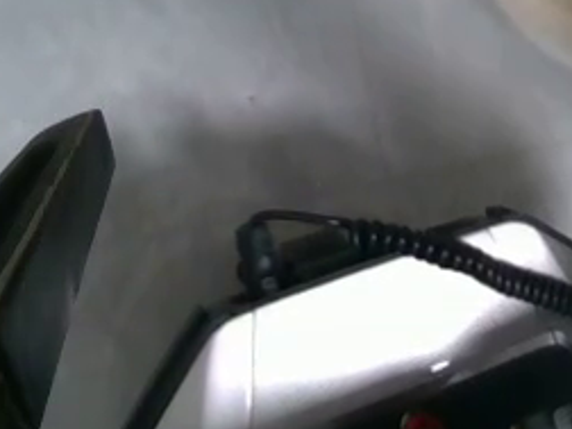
1. the depth at the spot at <221, 125>?
A. 1403 mm
B. 2768 mm
C. 5459 mm
D. 712 mm
D
2. what depth is the spot at <87, 357> at
A. 1495 mm
B. 330 mm
C. 3185 mm
D. 702 mm
D
3. Give me the direct distance from the spot at <221, 125> to the spot at <352, 287>.
A. 132 mm
B. 283 mm
C. 62 mm
B
4. What's the range from the camera to the spot at <352, 287>?
A. 486 mm
B. 236 mm
A
